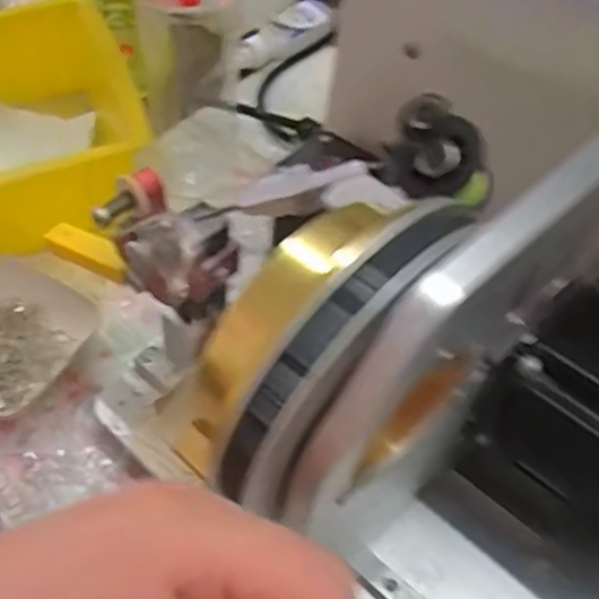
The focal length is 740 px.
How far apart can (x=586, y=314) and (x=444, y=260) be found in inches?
5.36

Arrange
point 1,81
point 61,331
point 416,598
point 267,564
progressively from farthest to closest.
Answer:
point 1,81 → point 61,331 → point 416,598 → point 267,564

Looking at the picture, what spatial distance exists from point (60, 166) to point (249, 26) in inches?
10.10

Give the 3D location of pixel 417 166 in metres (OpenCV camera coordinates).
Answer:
(0.035, -0.040, 0.257)

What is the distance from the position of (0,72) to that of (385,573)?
44.5 cm

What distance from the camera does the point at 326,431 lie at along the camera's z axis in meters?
0.209

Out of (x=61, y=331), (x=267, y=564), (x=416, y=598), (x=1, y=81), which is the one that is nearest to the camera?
(x=267, y=564)

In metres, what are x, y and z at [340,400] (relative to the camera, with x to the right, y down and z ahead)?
(0.010, 0.028, 0.206)

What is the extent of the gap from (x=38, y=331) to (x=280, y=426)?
0.273 meters

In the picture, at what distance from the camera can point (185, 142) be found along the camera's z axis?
54.7 centimetres

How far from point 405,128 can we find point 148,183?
0.122 meters

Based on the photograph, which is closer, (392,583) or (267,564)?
(267,564)

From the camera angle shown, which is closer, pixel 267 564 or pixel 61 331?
pixel 267 564

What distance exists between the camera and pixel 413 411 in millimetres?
271

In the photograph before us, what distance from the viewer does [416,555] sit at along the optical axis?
0.344m

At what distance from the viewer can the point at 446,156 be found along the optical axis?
0.834 ft

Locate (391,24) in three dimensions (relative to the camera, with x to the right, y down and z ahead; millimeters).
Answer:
(34, -112, 345)

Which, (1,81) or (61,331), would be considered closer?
(61,331)

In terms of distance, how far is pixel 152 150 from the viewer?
1.816ft

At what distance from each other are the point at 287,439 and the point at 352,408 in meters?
0.019

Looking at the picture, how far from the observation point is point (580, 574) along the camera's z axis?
0.346m

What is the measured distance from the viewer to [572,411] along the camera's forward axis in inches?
11.70

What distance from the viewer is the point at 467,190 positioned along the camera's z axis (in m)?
0.254
